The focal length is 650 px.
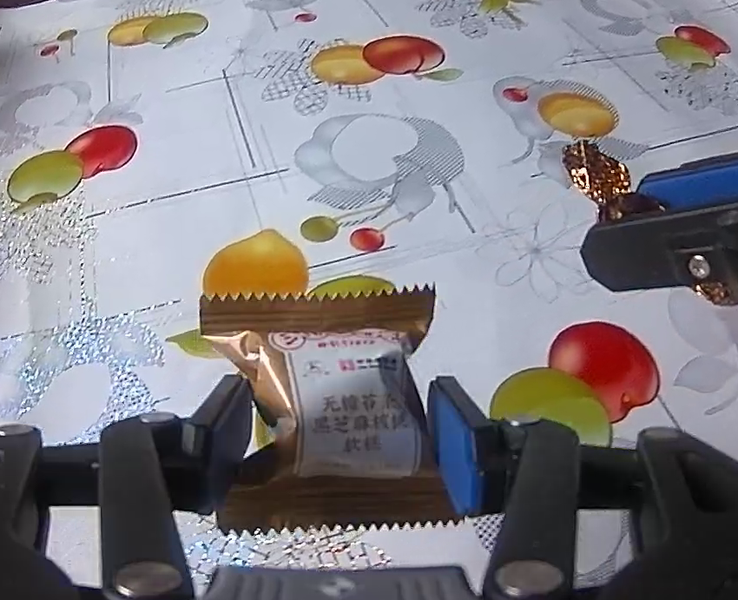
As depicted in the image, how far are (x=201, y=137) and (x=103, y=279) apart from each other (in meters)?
0.124

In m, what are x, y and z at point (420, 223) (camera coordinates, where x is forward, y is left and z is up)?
(0.341, -0.028, 0.040)

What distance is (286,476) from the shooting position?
0.427 ft

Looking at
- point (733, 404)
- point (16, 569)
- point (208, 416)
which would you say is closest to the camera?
point (16, 569)

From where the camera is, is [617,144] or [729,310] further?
[617,144]

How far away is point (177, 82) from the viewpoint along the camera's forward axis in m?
0.431

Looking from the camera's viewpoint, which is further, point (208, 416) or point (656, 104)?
point (656, 104)

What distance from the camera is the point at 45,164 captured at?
14.71 inches

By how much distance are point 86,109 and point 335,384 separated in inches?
14.56

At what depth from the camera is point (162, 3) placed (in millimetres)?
520

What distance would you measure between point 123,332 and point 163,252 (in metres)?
0.054

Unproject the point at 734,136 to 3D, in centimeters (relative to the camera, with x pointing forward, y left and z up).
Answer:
(39.5, -26.2, 10.9)

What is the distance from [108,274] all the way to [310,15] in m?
0.300

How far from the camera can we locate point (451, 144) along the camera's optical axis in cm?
38.4

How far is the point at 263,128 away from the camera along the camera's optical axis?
1.297 feet

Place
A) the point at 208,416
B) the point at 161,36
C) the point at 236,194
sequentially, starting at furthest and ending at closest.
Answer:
the point at 161,36, the point at 236,194, the point at 208,416

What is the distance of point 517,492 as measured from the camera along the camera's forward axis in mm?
82

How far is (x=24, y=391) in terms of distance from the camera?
0.879ft

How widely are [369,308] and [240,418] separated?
43 millimetres

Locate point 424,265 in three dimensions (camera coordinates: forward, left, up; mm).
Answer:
(322, -28, 17)

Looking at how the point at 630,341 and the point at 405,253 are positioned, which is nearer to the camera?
the point at 630,341

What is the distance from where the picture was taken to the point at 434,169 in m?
0.368

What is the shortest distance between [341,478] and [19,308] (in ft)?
0.800
